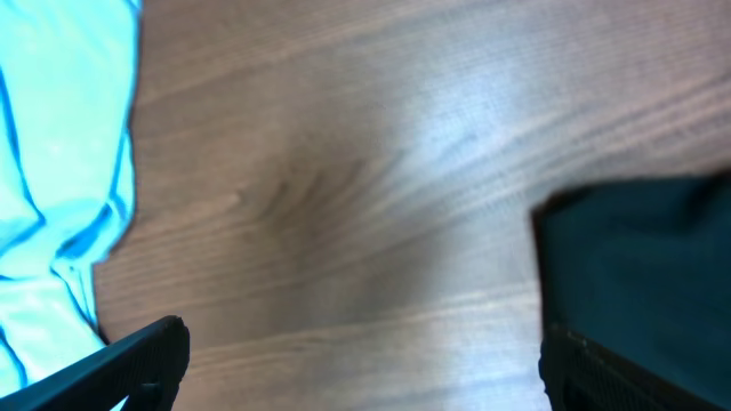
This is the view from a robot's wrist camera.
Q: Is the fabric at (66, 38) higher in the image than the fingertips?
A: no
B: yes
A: B
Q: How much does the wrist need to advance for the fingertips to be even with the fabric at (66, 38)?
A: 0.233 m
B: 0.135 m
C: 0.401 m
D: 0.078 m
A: A
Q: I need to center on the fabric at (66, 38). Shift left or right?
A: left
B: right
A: A
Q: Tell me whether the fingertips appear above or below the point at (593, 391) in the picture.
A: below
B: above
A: B
